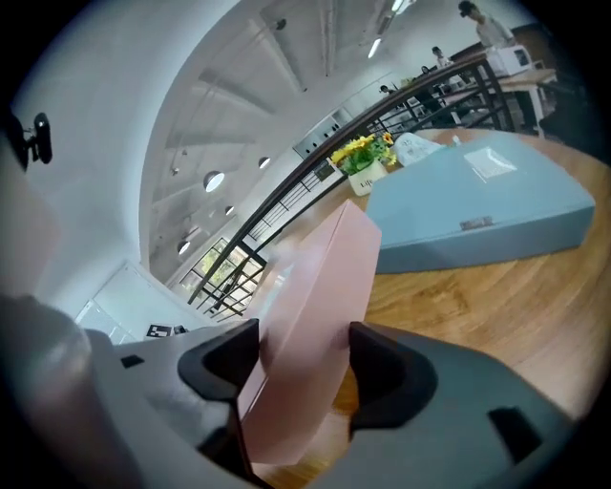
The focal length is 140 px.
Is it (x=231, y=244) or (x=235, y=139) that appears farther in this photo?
(x=235, y=139)

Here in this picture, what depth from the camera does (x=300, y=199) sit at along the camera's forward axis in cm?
677.2

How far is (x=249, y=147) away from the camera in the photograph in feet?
16.828

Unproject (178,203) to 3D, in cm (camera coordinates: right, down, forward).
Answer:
(-413.3, -152.6, 368.0)

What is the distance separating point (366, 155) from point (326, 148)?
1.578 ft

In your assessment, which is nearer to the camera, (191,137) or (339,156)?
(339,156)

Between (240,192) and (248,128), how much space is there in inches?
126.99

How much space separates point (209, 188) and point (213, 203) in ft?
13.634

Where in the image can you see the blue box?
(476,205)

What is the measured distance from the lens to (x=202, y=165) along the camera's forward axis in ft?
11.561

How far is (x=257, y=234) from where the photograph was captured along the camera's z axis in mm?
7971

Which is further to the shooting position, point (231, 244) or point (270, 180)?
point (270, 180)

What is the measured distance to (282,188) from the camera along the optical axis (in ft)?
2.981

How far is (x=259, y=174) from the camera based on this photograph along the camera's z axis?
242.51 inches

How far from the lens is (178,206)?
3764 millimetres

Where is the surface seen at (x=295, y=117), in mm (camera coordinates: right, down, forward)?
(-384, -5323, 4573)

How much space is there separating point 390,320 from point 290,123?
699.4 cm

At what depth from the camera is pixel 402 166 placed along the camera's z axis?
0.382 metres
